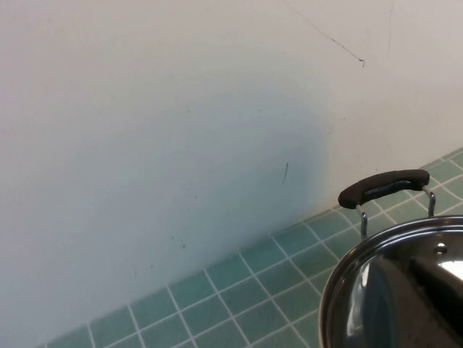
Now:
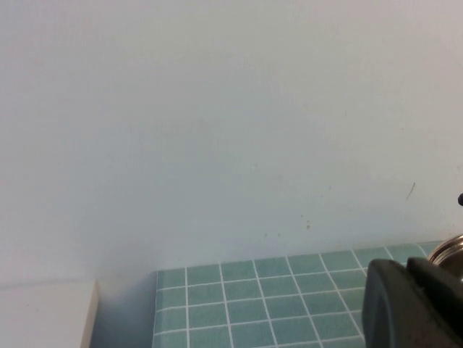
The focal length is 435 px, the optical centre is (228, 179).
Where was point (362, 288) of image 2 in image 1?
[259, 303]
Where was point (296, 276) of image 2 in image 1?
[184, 310]
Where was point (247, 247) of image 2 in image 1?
[118, 292]
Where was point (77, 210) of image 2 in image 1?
out of view
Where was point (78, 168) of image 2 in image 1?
out of view
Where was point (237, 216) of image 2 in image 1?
[93, 264]
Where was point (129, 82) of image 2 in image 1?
out of view
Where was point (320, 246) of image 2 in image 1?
[204, 260]
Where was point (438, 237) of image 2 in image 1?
[325, 207]
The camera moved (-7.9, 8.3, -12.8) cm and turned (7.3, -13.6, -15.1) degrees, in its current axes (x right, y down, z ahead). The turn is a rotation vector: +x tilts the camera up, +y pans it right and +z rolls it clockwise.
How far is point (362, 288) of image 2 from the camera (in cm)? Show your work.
Same point in image 1: (259, 303)
Lens distortion: small
Corrected for the turn = (259, 303) rotated by (-7.3, 13.6, 15.1) degrees = (325, 390)
Parallax in y = 390 - 288 = 102 px
Pixels from centre = 390 - 179 = 211 px
Depth = (focal length * move down - pixels from centre * move ahead) / parallax = (435 * 8.3 - 211 * (-12.8)) / 102 = (3610.5 - (-2700.8)) / 102 = 6311.3 / 102 = 61.9 cm
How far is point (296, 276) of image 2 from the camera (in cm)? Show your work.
Same point in image 1: (184, 310)
Lens distortion: small
Corrected for the turn = (184, 310) rotated by (-7.3, 13.6, 15.1) degrees = (245, 369)
Parallax in y = 369 - 276 = 93 px
Pixels from centre = 369 - 179 = 190 px
Depth = (focal length * move down - pixels from centre * move ahead) / parallax = (435 * 8.3 - 190 * (-12.8)) / 93 = (3610.5 - (-2432)) / 93 = 6042.5 / 93 = 65.0 cm
